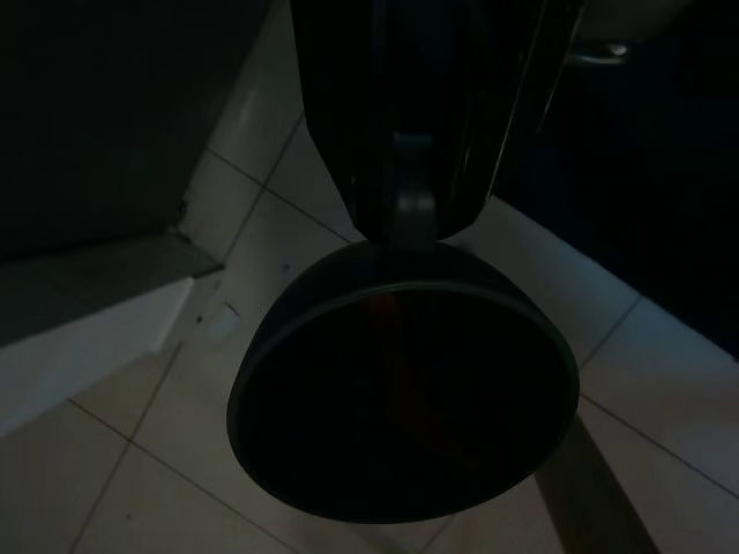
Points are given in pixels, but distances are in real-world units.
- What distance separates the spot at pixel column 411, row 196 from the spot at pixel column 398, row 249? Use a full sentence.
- The distance from the spot at pixel column 411, row 196 to the spot at pixel column 398, row 249 is 0.012 m.
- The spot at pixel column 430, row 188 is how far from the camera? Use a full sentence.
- The picture puts the spot at pixel column 430, row 188 at a depth of 0.078 m.
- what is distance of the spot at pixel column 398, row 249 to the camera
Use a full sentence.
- The spot at pixel column 398, row 249 appears at a camera distance of 0.086 m.
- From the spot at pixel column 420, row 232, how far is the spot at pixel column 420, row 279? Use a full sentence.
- distance from the spot at pixel column 420, row 232 to the spot at pixel column 420, row 279 is roughly 0.010 m
